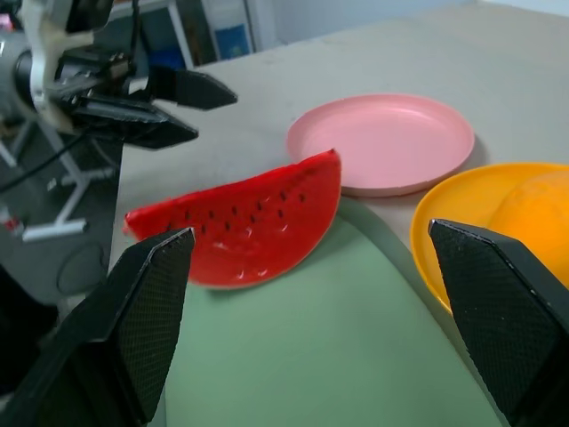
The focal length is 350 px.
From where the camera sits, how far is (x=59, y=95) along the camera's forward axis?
0.222 m

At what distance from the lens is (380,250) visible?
0.273 m

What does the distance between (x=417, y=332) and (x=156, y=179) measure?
32.0 centimetres

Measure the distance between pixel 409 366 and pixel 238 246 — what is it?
128 millimetres

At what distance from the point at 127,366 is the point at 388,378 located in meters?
0.180

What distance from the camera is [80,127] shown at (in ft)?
0.754

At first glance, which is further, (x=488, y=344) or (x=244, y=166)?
(x=244, y=166)

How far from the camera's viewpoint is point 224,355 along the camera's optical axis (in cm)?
23.1

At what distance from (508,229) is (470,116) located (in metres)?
0.241

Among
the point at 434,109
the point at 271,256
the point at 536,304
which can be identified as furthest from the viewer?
the point at 434,109

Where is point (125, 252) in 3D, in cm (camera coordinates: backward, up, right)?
(-7.5, -0.8, -3.3)

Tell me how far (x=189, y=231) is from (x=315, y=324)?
161 millimetres

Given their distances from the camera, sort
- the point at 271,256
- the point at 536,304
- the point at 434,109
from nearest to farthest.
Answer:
the point at 536,304
the point at 271,256
the point at 434,109

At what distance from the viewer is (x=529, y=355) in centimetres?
6.3

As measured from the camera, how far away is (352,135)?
40.3 cm

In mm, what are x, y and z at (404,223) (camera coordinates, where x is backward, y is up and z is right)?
(-290, -9, 104)

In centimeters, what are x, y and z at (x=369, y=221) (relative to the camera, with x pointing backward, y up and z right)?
(-29.7, -0.7, 7.6)

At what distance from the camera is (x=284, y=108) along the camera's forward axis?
500 mm

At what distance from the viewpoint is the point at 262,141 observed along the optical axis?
435mm

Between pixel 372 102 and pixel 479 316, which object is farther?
pixel 372 102

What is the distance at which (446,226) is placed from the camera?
0.093 meters

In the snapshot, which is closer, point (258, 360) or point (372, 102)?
point (258, 360)

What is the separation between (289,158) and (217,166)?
84mm
